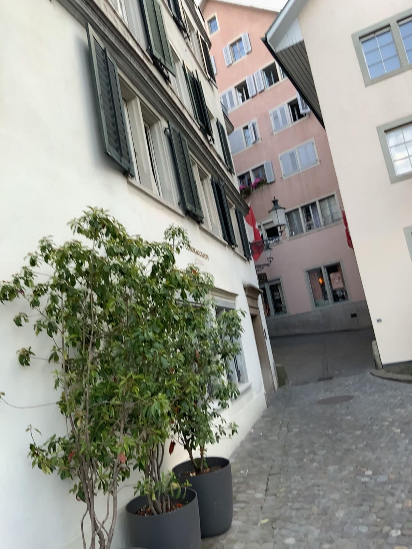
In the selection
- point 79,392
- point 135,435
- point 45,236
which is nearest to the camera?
point 135,435

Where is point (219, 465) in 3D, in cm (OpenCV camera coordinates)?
(11, 170, 407)

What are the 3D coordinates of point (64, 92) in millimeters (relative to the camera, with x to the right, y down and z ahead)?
(-1270, -1612, 4098)

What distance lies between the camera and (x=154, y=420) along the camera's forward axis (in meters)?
2.56

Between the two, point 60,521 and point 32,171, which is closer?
point 60,521

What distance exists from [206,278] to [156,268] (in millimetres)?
478

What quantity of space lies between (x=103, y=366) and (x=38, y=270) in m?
0.91

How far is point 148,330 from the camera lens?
2697 millimetres

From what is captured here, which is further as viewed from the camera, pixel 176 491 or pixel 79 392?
pixel 176 491

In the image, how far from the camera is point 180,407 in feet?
10.6

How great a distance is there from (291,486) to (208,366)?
6.36ft

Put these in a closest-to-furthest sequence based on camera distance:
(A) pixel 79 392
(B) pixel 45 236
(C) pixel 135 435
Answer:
1. (C) pixel 135 435
2. (A) pixel 79 392
3. (B) pixel 45 236

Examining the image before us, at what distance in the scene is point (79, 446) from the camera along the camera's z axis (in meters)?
2.62

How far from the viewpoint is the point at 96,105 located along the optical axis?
15.1 ft

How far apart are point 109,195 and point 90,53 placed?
153 cm

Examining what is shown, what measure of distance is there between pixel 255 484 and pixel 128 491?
1.88 meters

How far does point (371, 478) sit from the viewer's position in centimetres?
450

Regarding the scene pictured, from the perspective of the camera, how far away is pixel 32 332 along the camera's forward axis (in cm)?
304

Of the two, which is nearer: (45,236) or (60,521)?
(60,521)

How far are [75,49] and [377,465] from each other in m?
5.19

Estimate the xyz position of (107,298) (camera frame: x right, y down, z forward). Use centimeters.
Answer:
(-58, 15, 269)

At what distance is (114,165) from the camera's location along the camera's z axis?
4707mm

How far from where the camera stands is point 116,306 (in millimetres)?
2697
